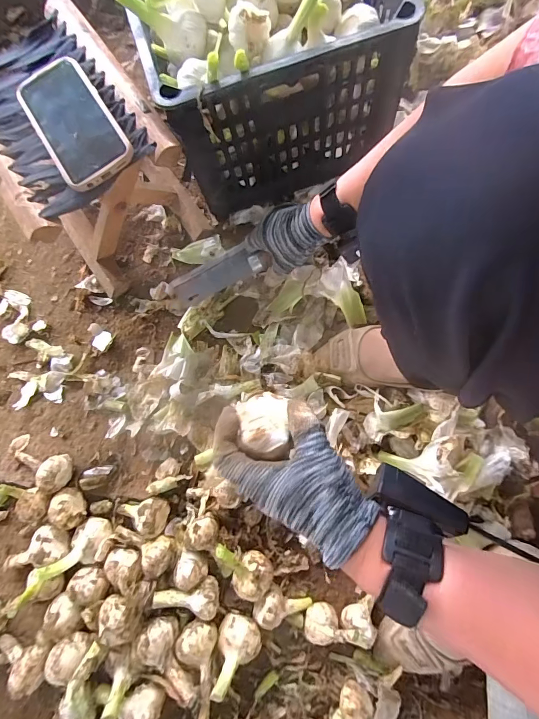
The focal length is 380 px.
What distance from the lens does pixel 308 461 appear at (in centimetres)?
28.1

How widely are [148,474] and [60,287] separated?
0.328 metres

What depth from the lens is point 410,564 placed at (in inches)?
9.97

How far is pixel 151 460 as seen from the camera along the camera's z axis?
0.518 metres

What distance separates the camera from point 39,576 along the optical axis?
0.447 metres

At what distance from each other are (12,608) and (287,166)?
64.9cm

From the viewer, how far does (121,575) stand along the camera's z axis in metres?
0.477

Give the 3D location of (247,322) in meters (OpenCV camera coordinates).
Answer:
(-0.034, -0.062, 0.573)

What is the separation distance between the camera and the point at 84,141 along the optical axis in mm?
385

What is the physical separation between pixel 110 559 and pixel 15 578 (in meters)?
0.151

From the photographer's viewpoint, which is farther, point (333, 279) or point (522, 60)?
point (333, 279)

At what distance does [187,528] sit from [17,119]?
20.98 inches

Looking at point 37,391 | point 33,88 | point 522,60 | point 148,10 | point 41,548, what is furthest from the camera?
point 37,391

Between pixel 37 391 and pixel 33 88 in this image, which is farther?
pixel 37 391

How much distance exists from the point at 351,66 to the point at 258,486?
441mm

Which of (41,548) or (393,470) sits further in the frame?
(41,548)

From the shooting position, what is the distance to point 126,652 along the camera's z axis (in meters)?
0.482

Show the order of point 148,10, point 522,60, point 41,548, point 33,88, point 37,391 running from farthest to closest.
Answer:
1. point 37,391
2. point 41,548
3. point 33,88
4. point 148,10
5. point 522,60

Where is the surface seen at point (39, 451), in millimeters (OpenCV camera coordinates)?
(-319, 123, 535)

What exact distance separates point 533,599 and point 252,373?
0.354 m

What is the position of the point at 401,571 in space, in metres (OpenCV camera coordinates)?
(0.082, 0.130, 0.251)

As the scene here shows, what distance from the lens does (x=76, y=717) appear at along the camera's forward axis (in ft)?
1.522

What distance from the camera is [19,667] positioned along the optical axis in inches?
18.81
